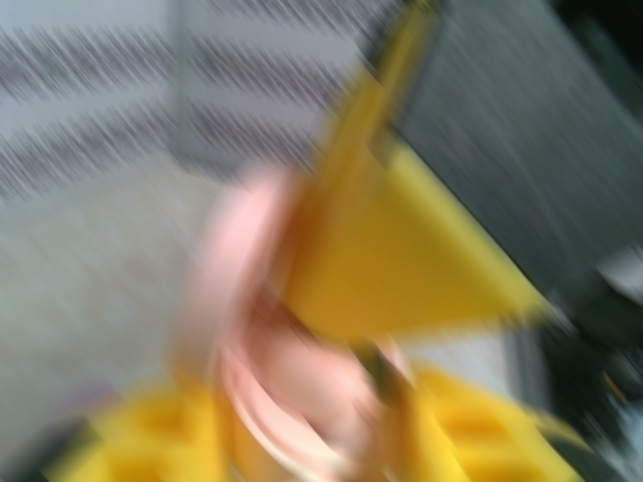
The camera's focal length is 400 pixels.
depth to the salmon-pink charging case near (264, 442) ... 6.6 centimeters
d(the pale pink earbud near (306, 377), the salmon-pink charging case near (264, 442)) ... 1.3 centimeters
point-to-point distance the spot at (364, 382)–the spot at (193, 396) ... 3.2 centimeters
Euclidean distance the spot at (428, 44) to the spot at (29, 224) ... 67.0 centimeters
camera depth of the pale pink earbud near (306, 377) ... 7.1 centimeters
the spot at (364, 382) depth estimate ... 7.4 centimeters
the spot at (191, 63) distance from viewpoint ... 80.4 centimeters
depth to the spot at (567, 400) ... 44.0 centimeters
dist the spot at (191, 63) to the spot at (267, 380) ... 86.6 centimeters
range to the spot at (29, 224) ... 56.7 centimeters
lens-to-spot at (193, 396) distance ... 7.2 centimeters
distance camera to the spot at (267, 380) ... 7.4 centimeters
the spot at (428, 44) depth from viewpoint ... 5.2 centimeters
